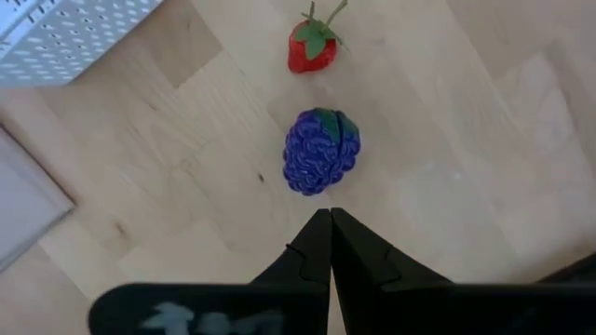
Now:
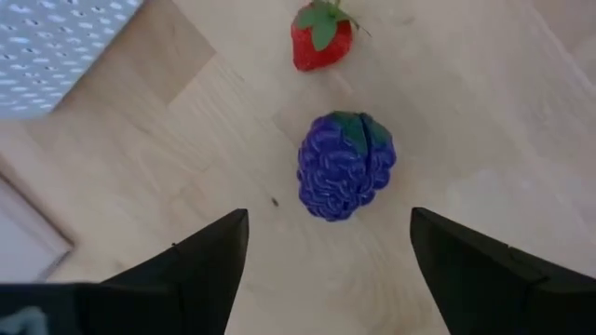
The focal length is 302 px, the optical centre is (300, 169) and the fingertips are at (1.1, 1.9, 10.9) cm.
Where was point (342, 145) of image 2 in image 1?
[321, 134]
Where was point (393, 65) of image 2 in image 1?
[366, 76]
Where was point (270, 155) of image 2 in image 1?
[261, 138]
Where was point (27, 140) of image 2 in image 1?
[40, 106]
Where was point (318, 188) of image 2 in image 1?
[300, 166]
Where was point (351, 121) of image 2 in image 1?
[329, 116]
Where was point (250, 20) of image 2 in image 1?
[254, 27]
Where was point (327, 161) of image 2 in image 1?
[308, 145]
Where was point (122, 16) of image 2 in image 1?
[146, 9]
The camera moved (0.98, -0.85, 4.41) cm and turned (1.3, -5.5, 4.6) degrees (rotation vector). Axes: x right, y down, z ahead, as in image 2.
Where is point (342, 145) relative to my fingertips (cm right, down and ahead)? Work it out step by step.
Match in image 1: (321, 134)
Lens distortion: small
With the camera's turn undone = (321, 134) rotated by (-1.3, 5.5, -4.6) degrees = (348, 138)
Disparity in y = 138 - 145 = -7 px, too small to triangulate
Depth by eye ≈ 15.6 cm
Right of the camera = (x - centre x) * depth / focal length = (342 - 300) * 15.6 / 302 = 2.2 cm
Down from the camera = (y - centre y) * depth / focal length = (145 - 169) * 15.6 / 302 = -1.2 cm
From the fingertips = (right, down, depth) - fingertips = (2.2, -1.2, 15.6) - (1.1, 1.9, 10.9) = (1.1, -3.1, 4.7) cm
Is that point where the fingertips would close? no
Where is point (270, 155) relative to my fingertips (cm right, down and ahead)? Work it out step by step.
Match in image 1: (261, 138)
Lens distortion: small
With the camera's turn undone = (261, 138) rotated by (-1.3, 5.5, -4.6) degrees = (288, 147)
Disparity in x = 288 - 270 = 18 px
Pixels from centre = 288 - 300 = -12 px
Depth = (focal length * move right - pixels from centre * move ahead) / disparity = (302 * 0.98 - (-12) * 4.41) / 18 = (295.96 - (-52.92)) / 18 = 348.88 / 18 = 19.4 cm
Right of the camera = (x - centre x) * depth / focal length = (270 - 300) * 19.4 / 302 = -1.9 cm
Down from the camera = (y - centre y) * depth / focal length = (155 - 169) * 19.4 / 302 = -0.9 cm
From the fingertips = (right, down, depth) - fingertips = (-1.9, -0.9, 19.4) - (1.1, 1.9, 10.9) = (-3.0, -2.8, 8.5) cm
Is that point where the fingertips would close? no
